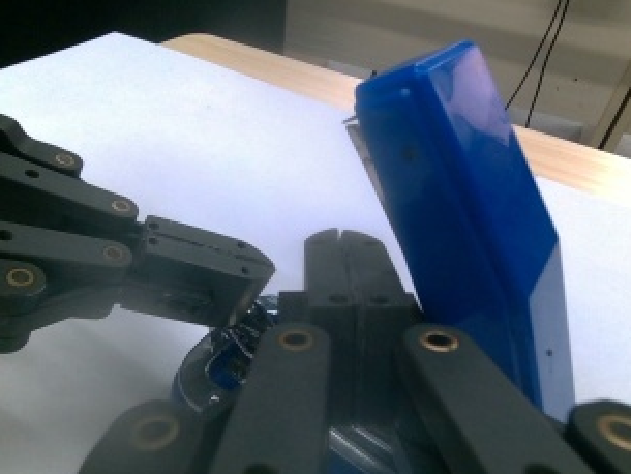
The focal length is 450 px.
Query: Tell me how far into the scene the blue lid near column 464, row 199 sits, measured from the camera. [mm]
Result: 72 mm.
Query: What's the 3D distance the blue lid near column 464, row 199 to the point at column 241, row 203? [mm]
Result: 175 mm.
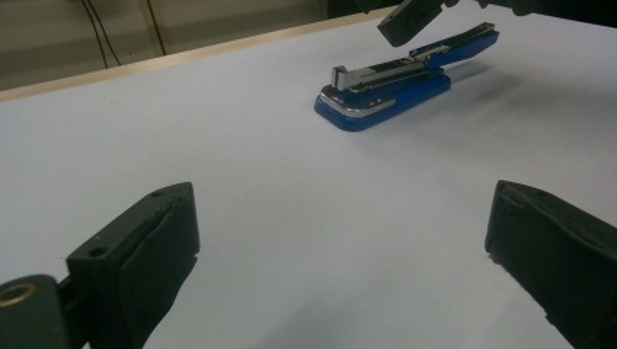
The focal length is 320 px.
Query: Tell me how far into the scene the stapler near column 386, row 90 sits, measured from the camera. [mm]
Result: 268 mm.
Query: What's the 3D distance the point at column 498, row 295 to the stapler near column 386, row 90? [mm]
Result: 178 mm.
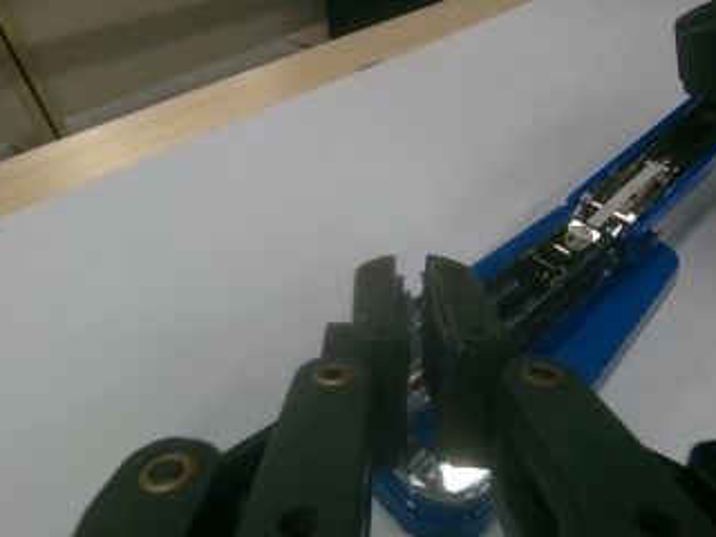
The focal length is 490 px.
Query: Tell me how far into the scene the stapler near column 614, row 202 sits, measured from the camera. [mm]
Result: 158 mm.
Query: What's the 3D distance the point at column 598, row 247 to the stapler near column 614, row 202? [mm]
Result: 23 mm.
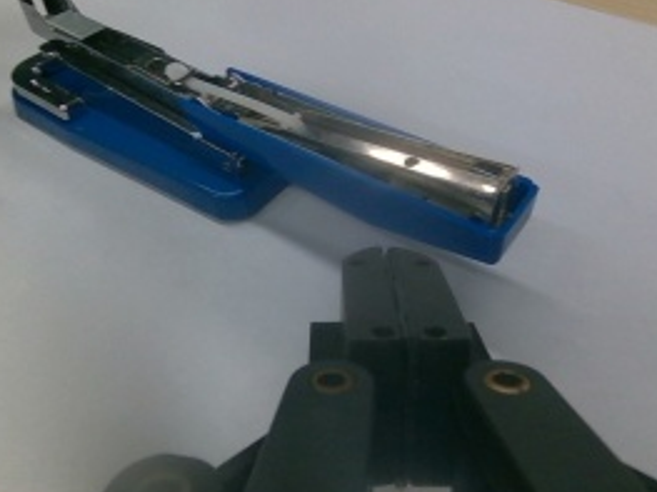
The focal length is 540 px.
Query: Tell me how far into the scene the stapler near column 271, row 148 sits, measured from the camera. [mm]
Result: 165 mm.
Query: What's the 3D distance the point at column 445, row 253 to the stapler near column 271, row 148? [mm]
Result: 63 mm.
